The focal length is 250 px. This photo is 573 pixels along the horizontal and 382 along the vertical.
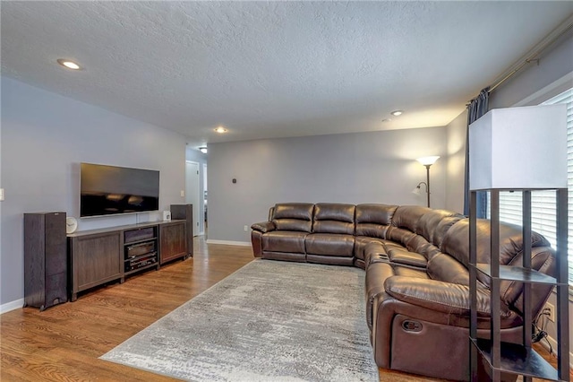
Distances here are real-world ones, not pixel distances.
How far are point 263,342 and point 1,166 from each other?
310 centimetres

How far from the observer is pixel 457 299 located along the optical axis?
148cm

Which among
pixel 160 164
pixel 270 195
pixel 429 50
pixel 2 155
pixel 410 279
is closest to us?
pixel 410 279

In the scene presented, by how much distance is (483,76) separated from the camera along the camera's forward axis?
2496 mm

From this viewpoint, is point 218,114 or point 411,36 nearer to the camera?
point 411,36

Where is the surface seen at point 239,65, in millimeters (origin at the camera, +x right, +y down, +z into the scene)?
(-434, -1153, 2270)

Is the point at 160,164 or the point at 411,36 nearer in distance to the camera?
the point at 411,36

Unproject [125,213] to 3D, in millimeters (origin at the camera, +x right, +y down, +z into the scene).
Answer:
(-2426, 345, 3713)

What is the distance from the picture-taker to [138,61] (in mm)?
2191

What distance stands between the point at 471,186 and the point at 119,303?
3.40 metres

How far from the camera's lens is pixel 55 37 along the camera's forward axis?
1.84 metres

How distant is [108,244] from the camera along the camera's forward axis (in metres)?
3.15

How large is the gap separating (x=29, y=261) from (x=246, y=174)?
370 centimetres

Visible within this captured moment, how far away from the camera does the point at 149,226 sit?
3768 millimetres

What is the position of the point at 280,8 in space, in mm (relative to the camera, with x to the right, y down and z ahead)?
(-37, -1152, 1555)

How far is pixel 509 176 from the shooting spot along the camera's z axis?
120 centimetres

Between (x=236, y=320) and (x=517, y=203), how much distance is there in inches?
120

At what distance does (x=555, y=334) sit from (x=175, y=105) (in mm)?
4425

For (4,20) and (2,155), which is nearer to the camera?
(4,20)

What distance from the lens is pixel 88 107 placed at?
3.30 metres

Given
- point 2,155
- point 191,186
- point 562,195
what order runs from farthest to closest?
1. point 191,186
2. point 2,155
3. point 562,195

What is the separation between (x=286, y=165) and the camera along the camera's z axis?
17.7 ft

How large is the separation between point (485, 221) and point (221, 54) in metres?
2.62
